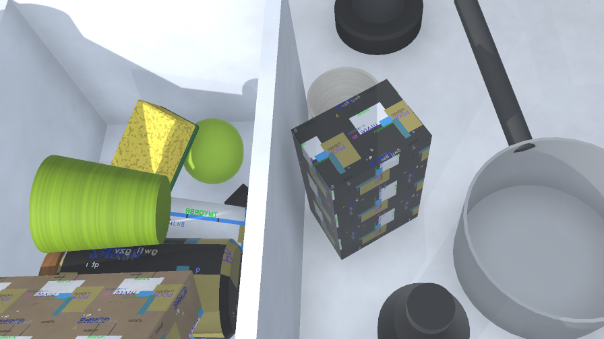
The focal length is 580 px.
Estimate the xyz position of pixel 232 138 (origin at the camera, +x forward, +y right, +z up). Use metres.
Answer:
(0.610, -0.073, 0.033)

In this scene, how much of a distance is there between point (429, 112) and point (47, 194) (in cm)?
42.4

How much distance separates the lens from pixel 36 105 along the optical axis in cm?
55.6

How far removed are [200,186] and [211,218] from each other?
0.142 m

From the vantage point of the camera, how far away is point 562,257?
57.2cm

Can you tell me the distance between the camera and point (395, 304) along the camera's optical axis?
41.1 cm

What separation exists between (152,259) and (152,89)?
24.8 cm

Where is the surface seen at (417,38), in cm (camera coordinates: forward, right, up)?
(72.0, 14.4, 16.4)

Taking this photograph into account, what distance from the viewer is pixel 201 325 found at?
0.442 meters

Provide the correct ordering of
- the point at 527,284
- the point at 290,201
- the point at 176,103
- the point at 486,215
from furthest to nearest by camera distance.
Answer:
1. the point at 176,103
2. the point at 486,215
3. the point at 527,284
4. the point at 290,201

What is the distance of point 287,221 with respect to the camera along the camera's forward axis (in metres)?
0.497

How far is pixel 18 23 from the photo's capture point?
20.83 inches

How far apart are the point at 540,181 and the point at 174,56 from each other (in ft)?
1.306

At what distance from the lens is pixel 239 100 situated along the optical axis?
0.648m

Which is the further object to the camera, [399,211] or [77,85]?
[77,85]

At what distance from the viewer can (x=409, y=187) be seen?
531mm

